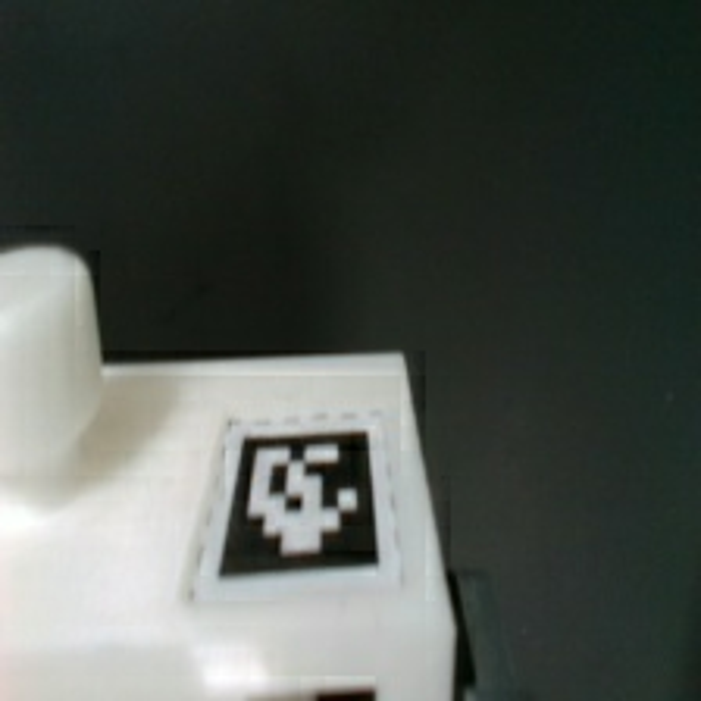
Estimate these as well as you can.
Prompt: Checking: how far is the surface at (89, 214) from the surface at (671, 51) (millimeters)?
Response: 150 mm

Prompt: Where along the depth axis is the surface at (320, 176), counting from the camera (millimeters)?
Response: 127 mm

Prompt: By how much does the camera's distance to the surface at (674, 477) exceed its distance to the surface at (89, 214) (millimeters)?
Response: 24 mm

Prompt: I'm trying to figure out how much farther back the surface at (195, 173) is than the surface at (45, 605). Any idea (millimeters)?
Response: 66 mm

